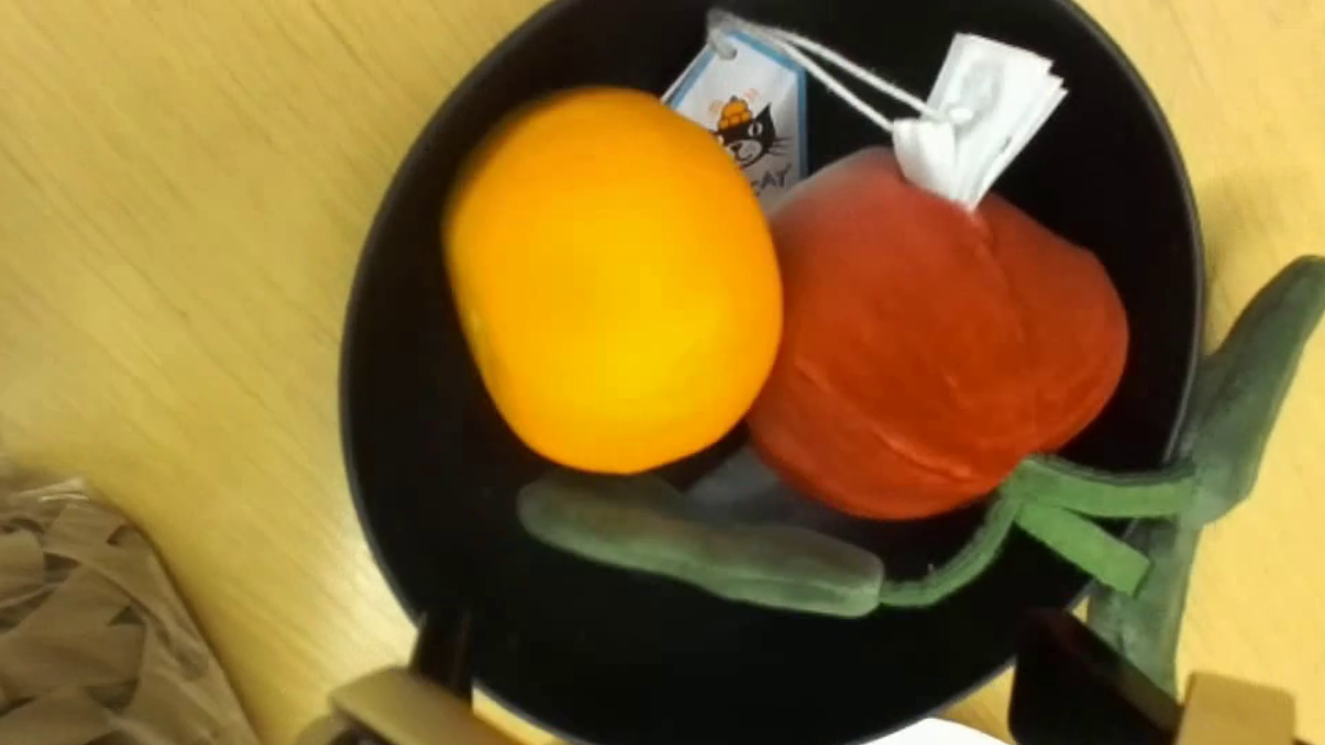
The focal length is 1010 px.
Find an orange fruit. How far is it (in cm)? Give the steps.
Pixel: (603, 225)
Edges: (546, 100), (684, 455)
Apparent span = sqrt((684 - 546)**2 + (455 - 100)**2) = 381 px
Actual span ~ 7.1 cm
Distance = focal length * actual span / apparent span = 1010 * 7.1 / 381 = 18.8 cm
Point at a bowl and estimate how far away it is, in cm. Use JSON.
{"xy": [677, 675], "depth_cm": 25.4}
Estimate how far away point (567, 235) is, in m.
0.178
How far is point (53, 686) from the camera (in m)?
0.214
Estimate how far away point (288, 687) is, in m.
0.291
